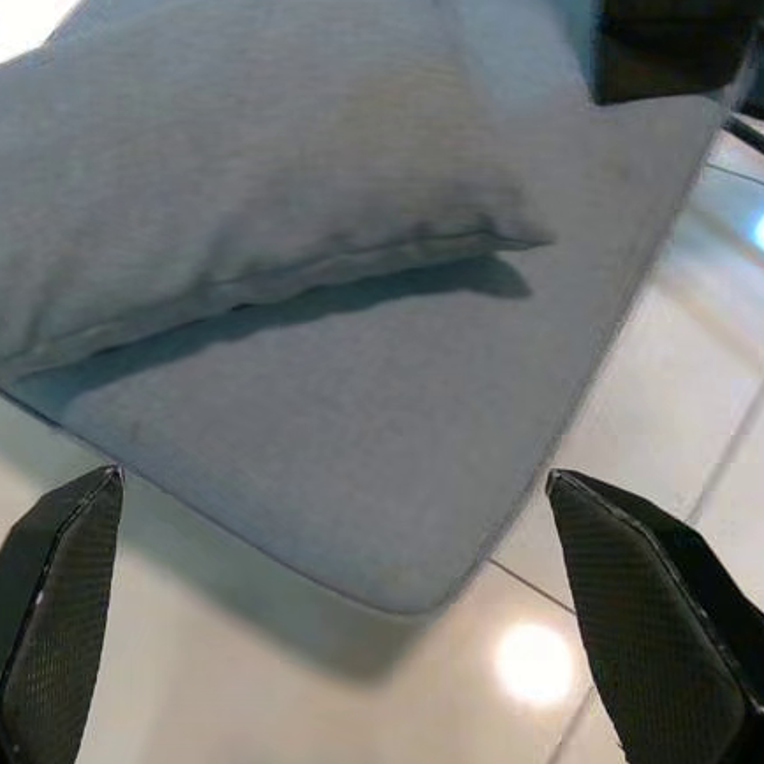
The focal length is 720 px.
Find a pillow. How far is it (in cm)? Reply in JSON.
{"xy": [199, 159], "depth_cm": 38.3}
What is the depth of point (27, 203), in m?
0.400
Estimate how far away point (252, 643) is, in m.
0.776
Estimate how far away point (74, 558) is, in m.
0.089
